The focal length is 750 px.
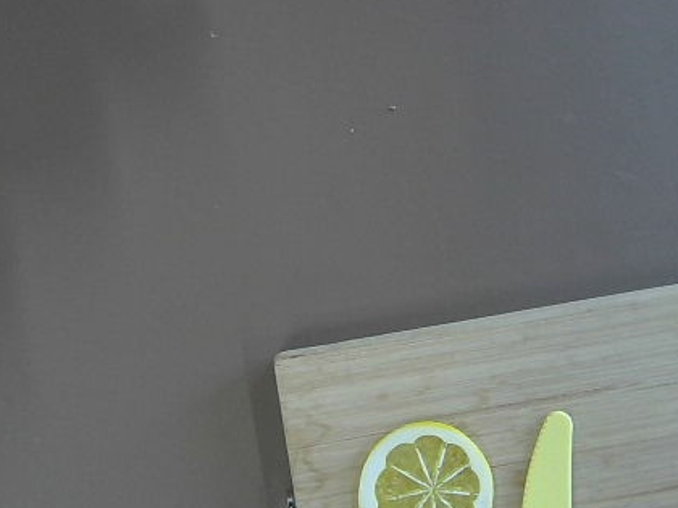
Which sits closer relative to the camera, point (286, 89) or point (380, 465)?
point (380, 465)

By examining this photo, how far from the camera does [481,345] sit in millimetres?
332

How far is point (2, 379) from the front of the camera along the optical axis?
0.334 meters

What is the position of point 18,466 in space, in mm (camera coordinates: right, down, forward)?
(-143, 95, 332)

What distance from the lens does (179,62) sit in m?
0.348

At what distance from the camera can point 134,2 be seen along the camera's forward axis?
0.348m

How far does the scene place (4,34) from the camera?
34.3cm

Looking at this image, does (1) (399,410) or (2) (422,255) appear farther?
(2) (422,255)

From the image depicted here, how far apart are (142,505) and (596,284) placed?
0.230 m

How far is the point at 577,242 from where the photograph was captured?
35.5cm

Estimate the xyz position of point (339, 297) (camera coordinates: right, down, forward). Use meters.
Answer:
(0.000, 0.020, 0.346)

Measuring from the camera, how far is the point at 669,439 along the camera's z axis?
1.102 feet

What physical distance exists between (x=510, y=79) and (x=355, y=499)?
20.5 centimetres

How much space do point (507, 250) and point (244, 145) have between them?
132 millimetres

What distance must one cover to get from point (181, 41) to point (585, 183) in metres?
0.201

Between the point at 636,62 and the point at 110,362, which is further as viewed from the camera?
the point at 636,62

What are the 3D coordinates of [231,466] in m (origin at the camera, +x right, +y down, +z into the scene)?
(-0.048, 0.096, 0.338)

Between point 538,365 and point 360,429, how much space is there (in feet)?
0.272

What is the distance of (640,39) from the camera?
363 millimetres

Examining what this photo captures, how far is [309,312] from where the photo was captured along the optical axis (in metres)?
0.345

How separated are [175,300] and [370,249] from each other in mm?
93
